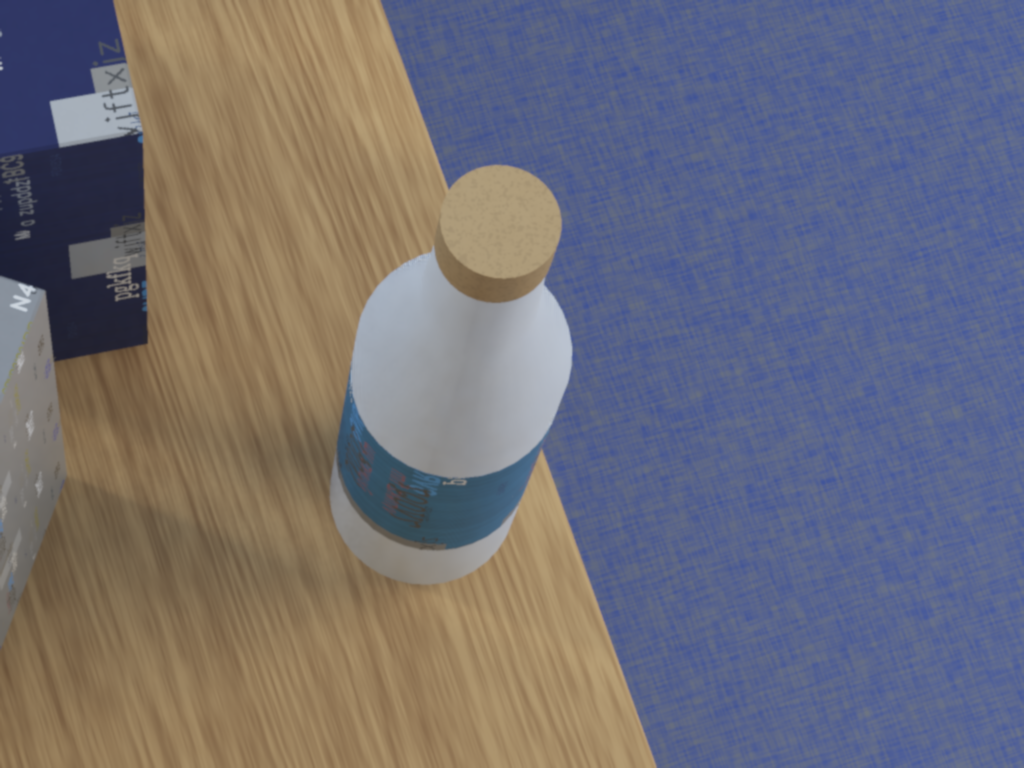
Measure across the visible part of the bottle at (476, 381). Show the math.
True span: about 5.8 cm
Endpoints: (356, 334), (555, 412)
Span in the image = sqrt((555 - 356)^2 + (412 - 334)^2) = 214 px
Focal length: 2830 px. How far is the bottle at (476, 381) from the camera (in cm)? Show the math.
Distance from the camera = focal length * true span / span in the image = 2830 * 5.8 / 214 = 76.7 cm
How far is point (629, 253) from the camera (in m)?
1.735
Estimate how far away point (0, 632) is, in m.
0.865
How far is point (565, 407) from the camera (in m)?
1.697
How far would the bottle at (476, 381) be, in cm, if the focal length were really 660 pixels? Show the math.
Distance from the camera = focal length * true span / span in the image = 660 * 5.8 / 214 = 17.9 cm
